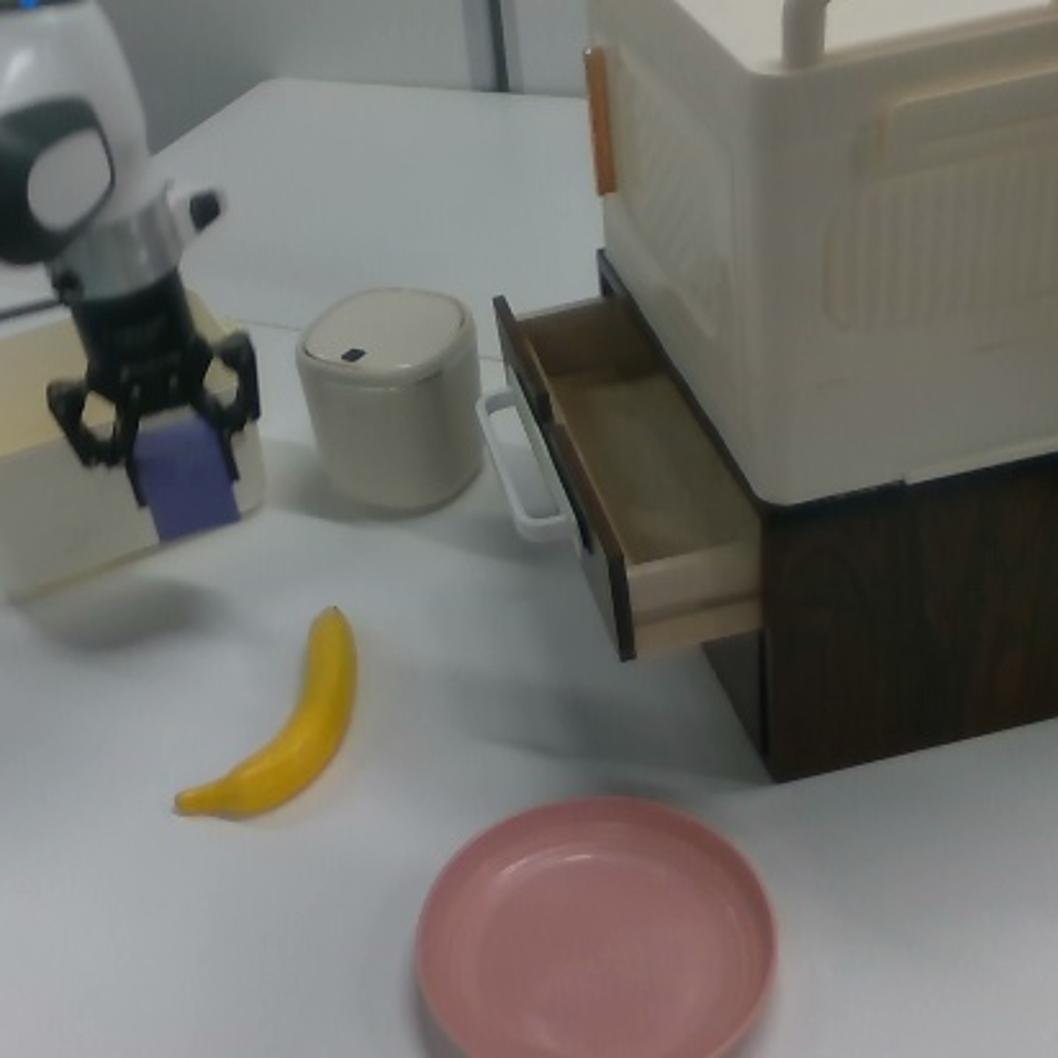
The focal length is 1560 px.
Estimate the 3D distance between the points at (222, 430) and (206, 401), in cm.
2.8
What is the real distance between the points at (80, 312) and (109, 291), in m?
0.03
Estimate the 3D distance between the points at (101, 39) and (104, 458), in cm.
29.2
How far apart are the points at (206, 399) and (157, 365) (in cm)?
4.1
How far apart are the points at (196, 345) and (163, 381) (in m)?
0.03
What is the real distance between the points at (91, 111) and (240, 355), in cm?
21.2
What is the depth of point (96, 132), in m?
0.88
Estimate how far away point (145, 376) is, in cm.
103.1
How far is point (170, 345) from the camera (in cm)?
100.1
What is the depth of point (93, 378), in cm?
102.3
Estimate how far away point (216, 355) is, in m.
1.04
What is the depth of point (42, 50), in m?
0.87
